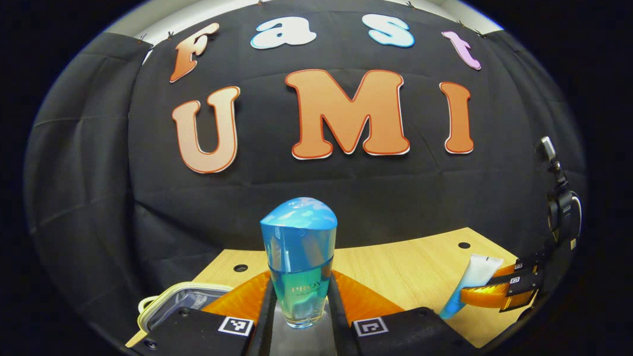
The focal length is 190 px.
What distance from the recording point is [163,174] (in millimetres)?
569

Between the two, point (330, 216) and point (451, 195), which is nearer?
point (330, 216)

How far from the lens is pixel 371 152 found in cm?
55.5

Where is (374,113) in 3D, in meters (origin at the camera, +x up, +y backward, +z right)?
(0.223, -0.518, 0.178)

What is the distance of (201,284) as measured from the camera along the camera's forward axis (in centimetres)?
35.8

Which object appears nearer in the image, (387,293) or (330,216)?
(330,216)

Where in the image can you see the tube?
(472, 282)

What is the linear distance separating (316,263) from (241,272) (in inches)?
23.31

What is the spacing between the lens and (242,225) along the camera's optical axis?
2.124ft

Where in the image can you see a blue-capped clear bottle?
(299, 259)

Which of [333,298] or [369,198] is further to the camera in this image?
[369,198]

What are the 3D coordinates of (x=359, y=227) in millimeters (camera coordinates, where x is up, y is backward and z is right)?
(-203, -641, 157)

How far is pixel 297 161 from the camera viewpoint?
56.7cm

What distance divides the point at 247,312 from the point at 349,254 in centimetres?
61.1

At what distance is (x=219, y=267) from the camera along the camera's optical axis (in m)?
0.55

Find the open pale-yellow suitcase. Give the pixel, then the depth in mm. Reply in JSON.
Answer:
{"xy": [177, 303], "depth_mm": 281}

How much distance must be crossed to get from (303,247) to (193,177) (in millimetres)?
659

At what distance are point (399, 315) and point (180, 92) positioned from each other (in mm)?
807

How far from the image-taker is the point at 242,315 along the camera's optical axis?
6.7 centimetres

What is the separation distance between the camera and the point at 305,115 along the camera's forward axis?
1.716ft
